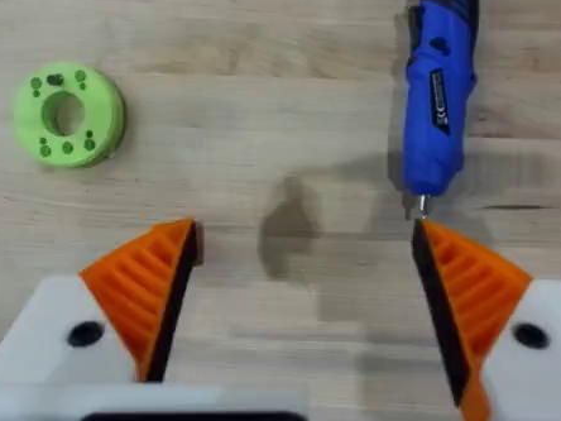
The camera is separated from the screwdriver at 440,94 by 348 mm.
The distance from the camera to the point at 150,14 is 407 mm.
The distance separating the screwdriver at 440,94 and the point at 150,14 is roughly 256 mm.
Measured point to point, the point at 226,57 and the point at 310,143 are 104 mm apart.
